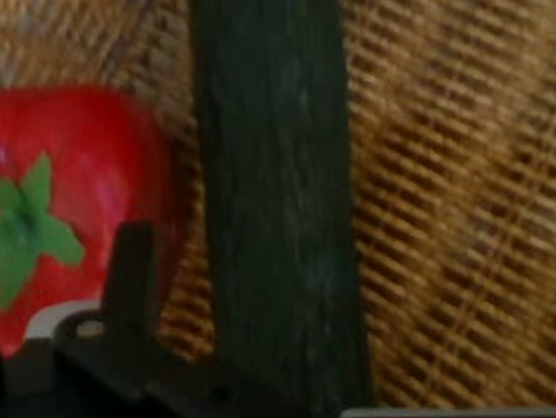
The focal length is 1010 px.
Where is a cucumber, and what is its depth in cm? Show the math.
Location: (266, 34)
Edges: (192, 51), (341, 39)
Size in the image = sqrt((341 - 192)**2 + (51 - 39)**2) = 149 px
Physical size ~ 3.7 cm
Depth = focal length * physical size / size in the image = 1010 * 3.7 / 149 = 25.1 cm
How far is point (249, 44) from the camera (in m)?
0.245
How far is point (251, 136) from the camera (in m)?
0.241
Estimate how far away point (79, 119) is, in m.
0.239
